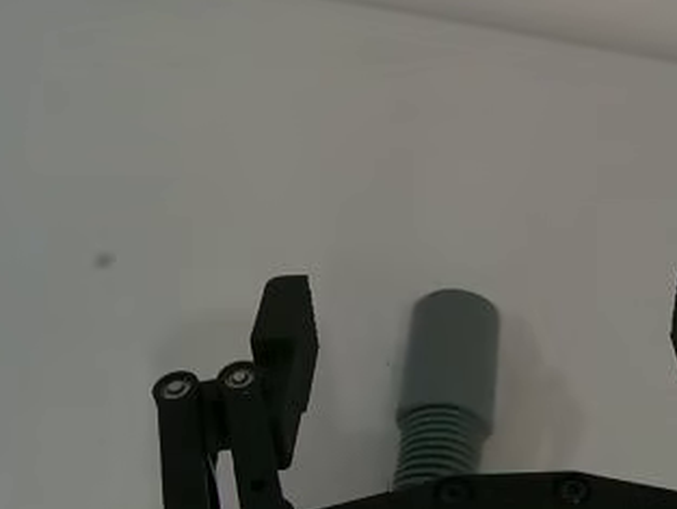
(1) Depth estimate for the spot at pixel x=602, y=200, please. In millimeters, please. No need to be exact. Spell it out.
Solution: three hundred forty millimetres
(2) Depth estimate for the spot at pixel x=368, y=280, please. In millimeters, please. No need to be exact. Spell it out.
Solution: three hundred nineteen millimetres
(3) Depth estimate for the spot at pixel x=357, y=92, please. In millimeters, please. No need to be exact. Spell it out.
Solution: three hundred seventy-five millimetres
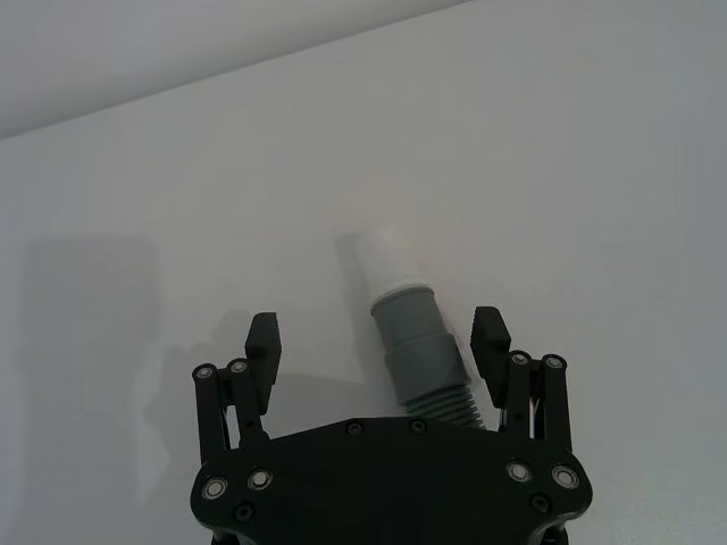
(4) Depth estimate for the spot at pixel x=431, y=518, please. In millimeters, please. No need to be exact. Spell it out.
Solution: ninety-four millimetres
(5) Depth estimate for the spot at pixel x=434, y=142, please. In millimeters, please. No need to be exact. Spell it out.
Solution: two hundred twenty-two millimetres
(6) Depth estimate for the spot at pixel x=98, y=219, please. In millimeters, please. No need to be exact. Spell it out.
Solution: one hundred eighty-eight millimetres
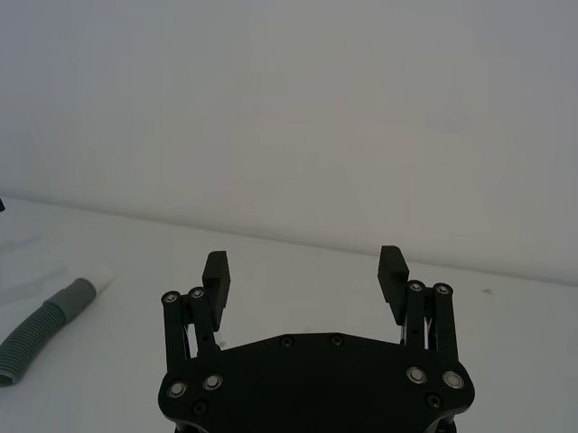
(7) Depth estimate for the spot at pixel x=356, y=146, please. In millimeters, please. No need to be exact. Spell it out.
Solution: three hundred seventy-four millimetres
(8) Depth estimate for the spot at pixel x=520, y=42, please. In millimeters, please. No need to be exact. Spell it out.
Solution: two hundred ninety-two millimetres
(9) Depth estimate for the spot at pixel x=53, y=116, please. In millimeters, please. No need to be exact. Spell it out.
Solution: four hundred thirty-eight millimetres
